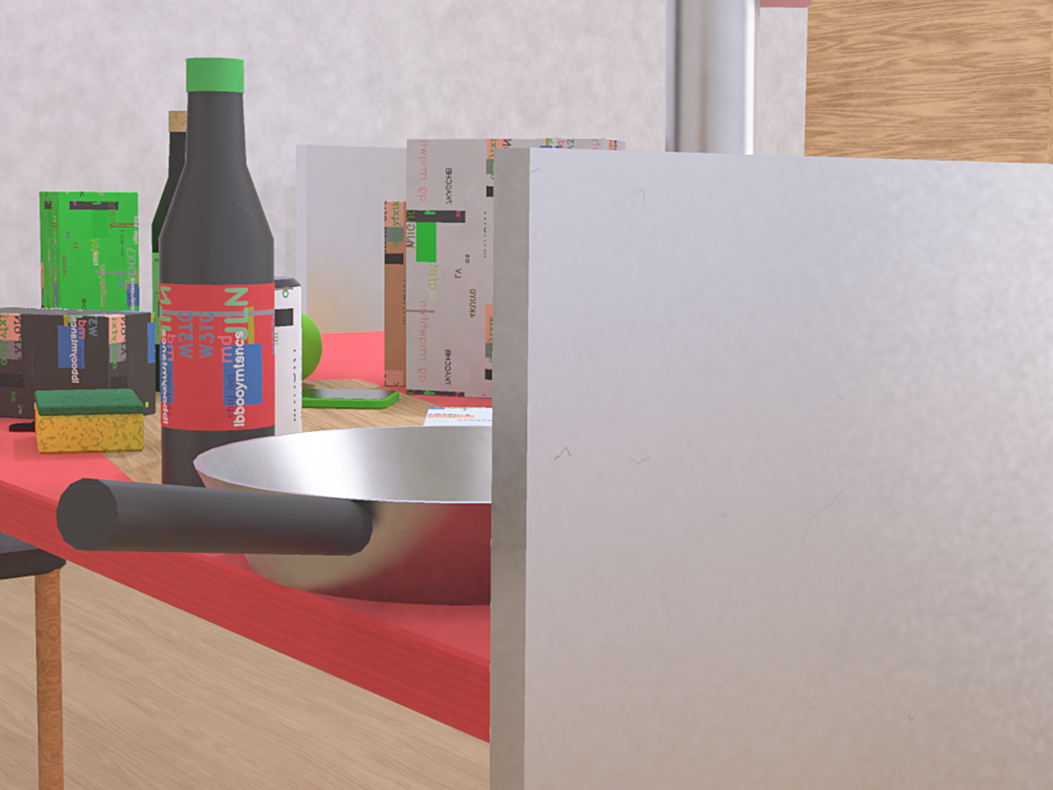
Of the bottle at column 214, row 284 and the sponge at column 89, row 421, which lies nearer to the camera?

the bottle

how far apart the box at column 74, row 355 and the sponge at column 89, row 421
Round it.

17 cm

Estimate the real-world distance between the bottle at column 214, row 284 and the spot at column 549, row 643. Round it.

39 cm

